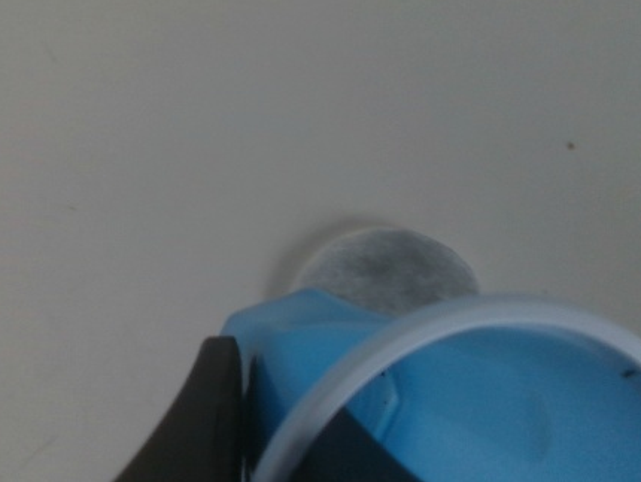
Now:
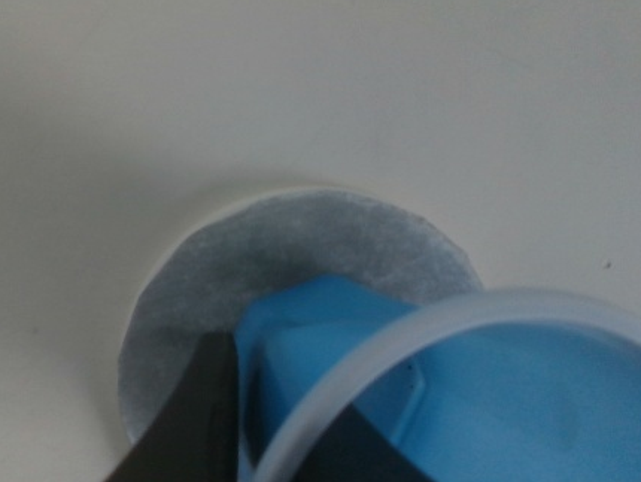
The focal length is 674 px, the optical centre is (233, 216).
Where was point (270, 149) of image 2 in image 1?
[385, 228]
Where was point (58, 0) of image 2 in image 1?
[297, 147]
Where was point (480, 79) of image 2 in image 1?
[488, 210]
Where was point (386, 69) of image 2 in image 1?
[443, 198]
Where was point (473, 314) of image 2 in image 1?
[482, 323]
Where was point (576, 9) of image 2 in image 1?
[536, 183]
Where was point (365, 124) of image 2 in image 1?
[432, 223]
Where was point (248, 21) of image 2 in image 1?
[380, 167]
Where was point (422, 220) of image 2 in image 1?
[458, 273]
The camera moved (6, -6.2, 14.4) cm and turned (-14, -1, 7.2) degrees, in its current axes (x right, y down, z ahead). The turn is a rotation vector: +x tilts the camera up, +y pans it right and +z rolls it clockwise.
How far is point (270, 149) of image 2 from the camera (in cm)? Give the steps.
Same point in image 1: (385, 228)
Lens distortion: small
Corrected for the turn = (385, 228) rotated by (14, 1, -7.2) degrees = (392, 40)
Parallax in x = 392 - 270 = 122 px
Pixels from centre = 392 - 233 = 159 px
Depth = (focal length * move right - pixels from centre * move ahead) / parallax = (674 * 6 - 159 * 14.4) / 122 = (4044 - 2289.6) / 122 = 1754.4 / 122 = 14.4 cm
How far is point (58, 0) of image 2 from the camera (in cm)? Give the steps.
Same point in image 1: (297, 147)
Lens distortion: small
Corrected for the turn = (297, 147) rotated by (14, 1, -7.2) degrees = (293, -36)
Parallax in x = 293 - 58 = 235 px
Pixels from centre = 293 - 233 = 60 px
Depth = (focal length * move right - pixels from centre * move ahead) / parallax = (674 * 6 - 60 * 14.4) / 235 = (4044 - 864) / 235 = 3180 / 235 = 13.5 cm
